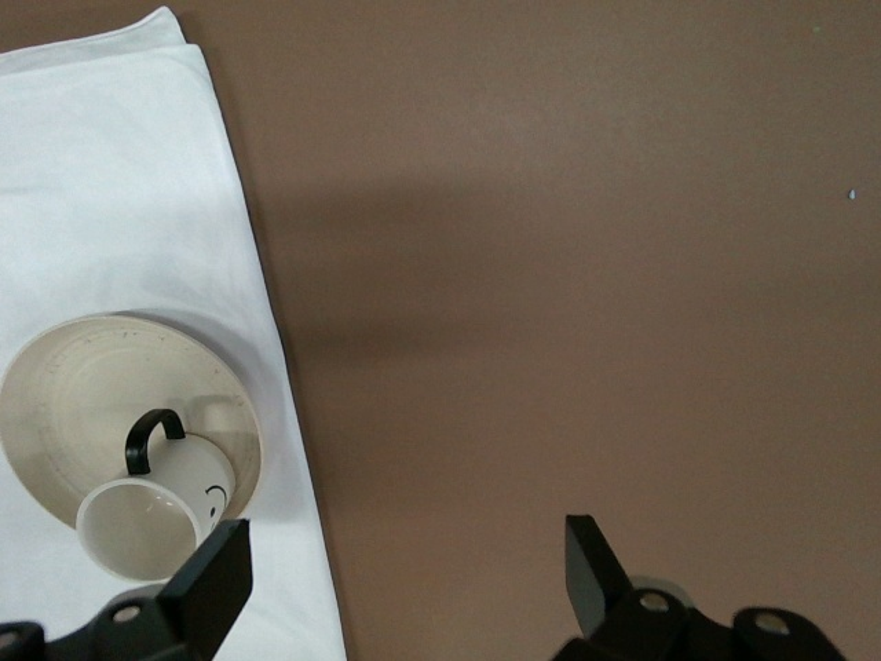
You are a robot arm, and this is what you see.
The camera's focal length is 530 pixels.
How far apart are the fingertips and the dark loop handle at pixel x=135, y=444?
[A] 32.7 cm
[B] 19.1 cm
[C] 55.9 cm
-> A
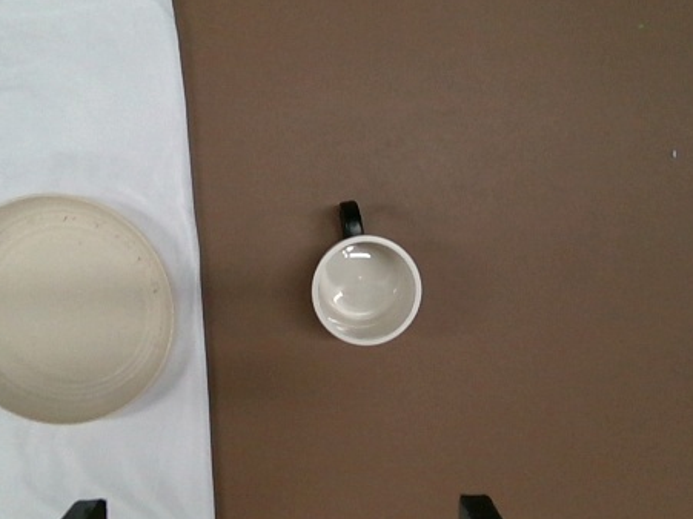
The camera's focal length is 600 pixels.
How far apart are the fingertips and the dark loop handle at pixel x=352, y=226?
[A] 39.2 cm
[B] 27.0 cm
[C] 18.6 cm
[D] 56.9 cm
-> A
